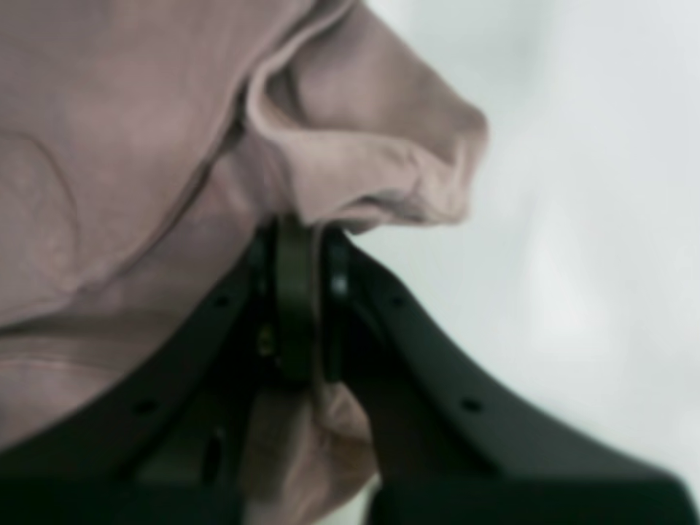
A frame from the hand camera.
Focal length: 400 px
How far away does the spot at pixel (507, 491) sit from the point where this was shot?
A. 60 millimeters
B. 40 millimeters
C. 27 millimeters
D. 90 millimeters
B.
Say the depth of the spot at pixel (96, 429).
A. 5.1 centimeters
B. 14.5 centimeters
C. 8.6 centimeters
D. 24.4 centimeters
A.
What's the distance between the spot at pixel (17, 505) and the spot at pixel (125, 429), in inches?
0.6 inches
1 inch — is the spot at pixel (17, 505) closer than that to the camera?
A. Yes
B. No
B.
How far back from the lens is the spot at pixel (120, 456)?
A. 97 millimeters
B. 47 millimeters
B.
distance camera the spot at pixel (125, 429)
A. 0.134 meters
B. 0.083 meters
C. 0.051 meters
C.
